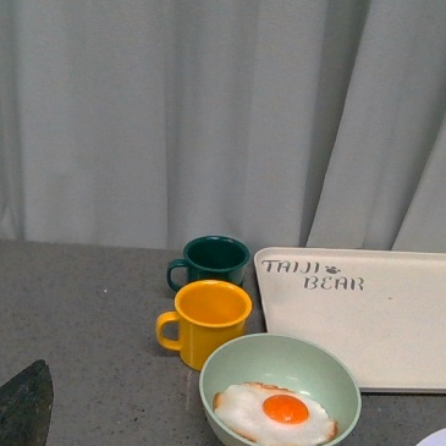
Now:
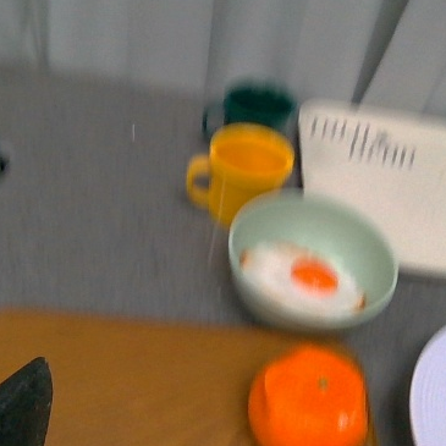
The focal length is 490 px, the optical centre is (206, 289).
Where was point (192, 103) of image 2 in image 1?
[157, 261]
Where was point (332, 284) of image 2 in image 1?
[303, 416]
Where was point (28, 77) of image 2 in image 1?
[7, 254]
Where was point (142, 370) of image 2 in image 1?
out of view
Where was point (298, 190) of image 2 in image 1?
[262, 328]
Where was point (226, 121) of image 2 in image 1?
[188, 279]
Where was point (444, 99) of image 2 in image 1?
[378, 233]
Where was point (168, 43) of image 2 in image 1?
[130, 214]
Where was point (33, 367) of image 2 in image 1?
on the gripper
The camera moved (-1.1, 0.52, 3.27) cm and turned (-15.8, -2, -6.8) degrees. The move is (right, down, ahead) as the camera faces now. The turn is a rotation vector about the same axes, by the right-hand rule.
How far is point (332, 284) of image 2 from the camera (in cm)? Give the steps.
In image 1: (303, 416)
Lens distortion: small
With the camera's turn undone = (303, 416) rotated by (15.8, 2, 6.8) degrees = (310, 290)
Parallax in x = 310 - 332 = -22 px
Pixels from centre = 310 - 206 = 104 px
Depth = (focal length * move right - pixels from centre * move ahead) / parallax = (490 * (-1.1) - 104 * 3.27) / (-22) = (-539 - 340.08) / (-22) = -879.08 / (-22) = 40.0 cm
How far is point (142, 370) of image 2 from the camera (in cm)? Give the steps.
In image 1: out of view, so can't triangulate
Estimated depth: about 34.3 cm
